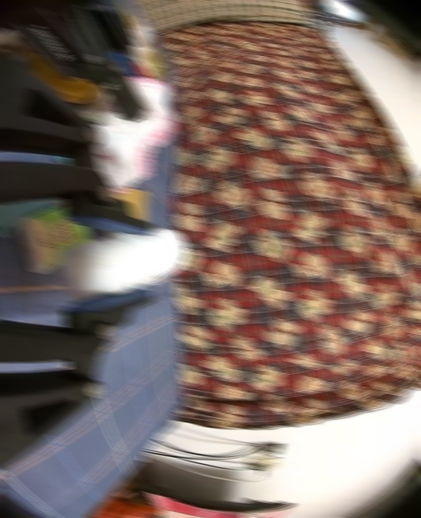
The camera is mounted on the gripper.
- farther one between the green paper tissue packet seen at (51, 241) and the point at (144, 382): point at (144, 382)
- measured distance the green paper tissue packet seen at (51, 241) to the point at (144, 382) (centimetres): 29.0
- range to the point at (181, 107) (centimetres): 49.9
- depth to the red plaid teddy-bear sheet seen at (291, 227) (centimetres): 40.7
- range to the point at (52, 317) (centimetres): 15.5
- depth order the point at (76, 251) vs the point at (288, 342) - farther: point at (288, 342)
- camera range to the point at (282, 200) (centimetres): 41.1
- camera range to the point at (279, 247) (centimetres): 41.4
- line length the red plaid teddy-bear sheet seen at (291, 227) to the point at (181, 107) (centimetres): 50.5
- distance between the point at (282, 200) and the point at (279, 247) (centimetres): 10.9
